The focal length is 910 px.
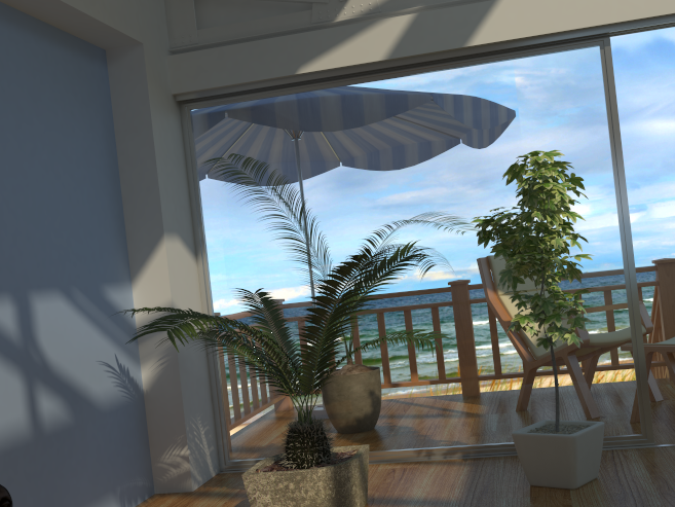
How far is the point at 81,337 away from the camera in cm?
393

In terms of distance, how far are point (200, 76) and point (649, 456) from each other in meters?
2.86

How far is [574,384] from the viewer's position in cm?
445

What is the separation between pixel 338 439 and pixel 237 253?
1104 mm

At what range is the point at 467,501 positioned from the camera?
12.2 feet

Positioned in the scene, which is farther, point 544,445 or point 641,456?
point 641,456

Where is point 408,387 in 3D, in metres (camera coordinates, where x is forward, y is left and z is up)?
(4.62, -0.36, -0.68)

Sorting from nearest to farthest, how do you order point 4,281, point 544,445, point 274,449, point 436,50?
point 4,281 < point 544,445 < point 436,50 < point 274,449

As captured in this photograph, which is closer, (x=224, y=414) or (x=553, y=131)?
(x=553, y=131)

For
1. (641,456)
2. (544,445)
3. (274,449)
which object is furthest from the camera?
(274,449)

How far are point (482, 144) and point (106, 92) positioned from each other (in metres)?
1.86

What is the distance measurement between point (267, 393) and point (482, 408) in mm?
1116

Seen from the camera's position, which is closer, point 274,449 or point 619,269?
point 619,269

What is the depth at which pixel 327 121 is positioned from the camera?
470 centimetres

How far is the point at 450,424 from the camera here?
15.0 feet

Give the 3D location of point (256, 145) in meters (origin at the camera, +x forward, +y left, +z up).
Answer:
(4.78, 0.43, 0.56)

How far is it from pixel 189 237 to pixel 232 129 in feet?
2.01

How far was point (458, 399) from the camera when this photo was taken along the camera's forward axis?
15.0 ft

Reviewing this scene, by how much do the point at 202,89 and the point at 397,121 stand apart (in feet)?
3.35

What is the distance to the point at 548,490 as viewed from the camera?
3.76 meters

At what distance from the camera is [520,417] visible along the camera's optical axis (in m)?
4.51

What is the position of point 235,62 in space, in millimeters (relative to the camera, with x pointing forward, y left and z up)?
(4672, 520, 977)

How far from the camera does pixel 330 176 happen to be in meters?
4.70
